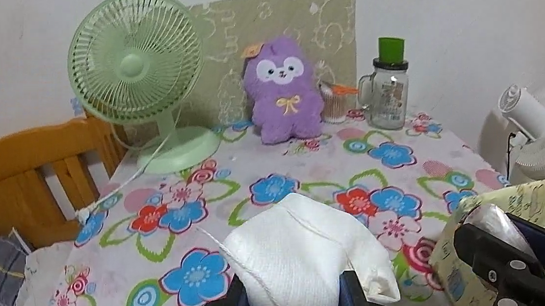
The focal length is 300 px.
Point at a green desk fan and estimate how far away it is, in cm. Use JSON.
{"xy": [137, 77], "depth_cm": 36.8}
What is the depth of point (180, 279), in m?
0.316
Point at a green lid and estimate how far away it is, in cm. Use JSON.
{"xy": [391, 51], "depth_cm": 50.2}
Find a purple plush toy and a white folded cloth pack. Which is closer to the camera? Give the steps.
Purple plush toy: pixel (281, 91), depth ≈ 53.4 cm
White folded cloth pack: pixel (303, 263), depth ≈ 11.6 cm
Compare the depths: 11.6 < 53.4
Closer to the camera: white folded cloth pack
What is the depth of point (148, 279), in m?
0.318
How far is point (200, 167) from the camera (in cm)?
52.1
